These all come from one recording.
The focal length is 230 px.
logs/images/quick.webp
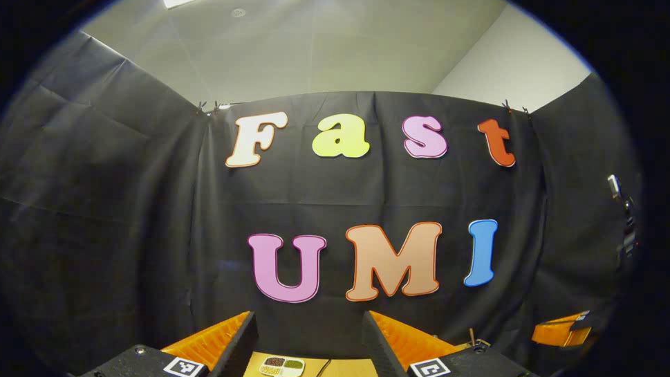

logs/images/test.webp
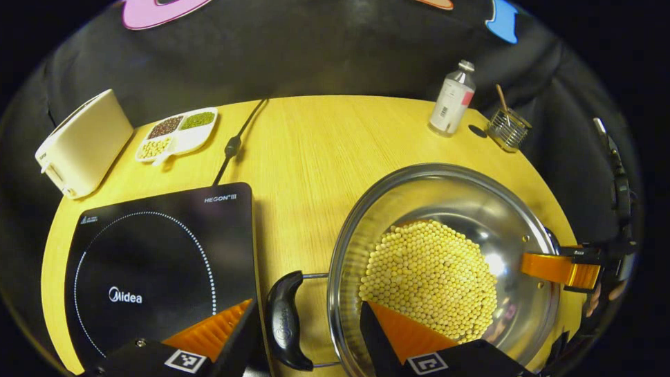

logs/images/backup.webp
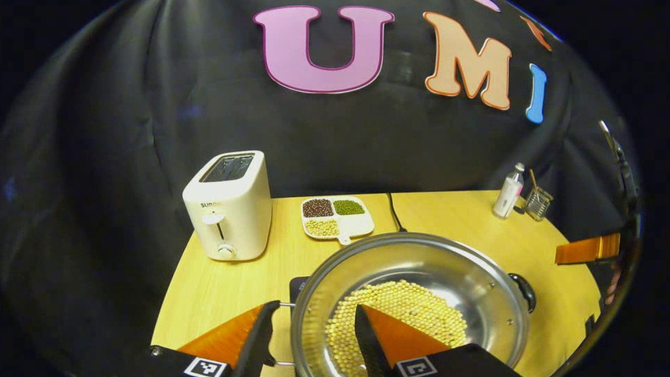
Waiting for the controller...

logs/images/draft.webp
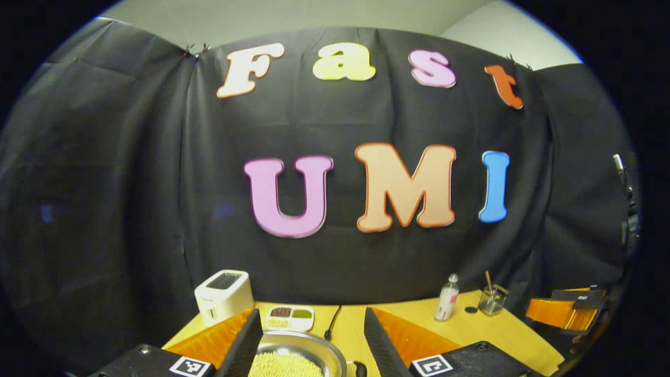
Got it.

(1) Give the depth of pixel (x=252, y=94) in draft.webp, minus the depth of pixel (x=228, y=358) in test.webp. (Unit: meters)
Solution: 0.676 meters
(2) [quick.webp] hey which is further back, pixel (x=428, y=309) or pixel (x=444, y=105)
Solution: pixel (x=444, y=105)
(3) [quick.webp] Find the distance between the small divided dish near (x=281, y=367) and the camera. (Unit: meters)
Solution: about 0.519 meters
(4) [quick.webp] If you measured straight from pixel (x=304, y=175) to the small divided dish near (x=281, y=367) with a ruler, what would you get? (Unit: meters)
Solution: about 0.838 meters
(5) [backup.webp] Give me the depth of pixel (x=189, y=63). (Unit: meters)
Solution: about 0.345 meters
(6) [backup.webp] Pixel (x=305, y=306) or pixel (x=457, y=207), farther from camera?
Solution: pixel (x=457, y=207)
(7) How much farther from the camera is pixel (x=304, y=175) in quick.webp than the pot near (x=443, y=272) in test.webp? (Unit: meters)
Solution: 0.631 meters
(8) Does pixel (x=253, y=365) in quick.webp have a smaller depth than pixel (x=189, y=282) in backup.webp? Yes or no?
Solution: no
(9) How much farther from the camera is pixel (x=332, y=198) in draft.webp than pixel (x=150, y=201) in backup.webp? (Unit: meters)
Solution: 0.289 meters
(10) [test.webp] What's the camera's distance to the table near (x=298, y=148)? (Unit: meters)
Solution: about 0.326 meters
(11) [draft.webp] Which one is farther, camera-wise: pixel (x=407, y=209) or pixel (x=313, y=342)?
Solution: pixel (x=407, y=209)
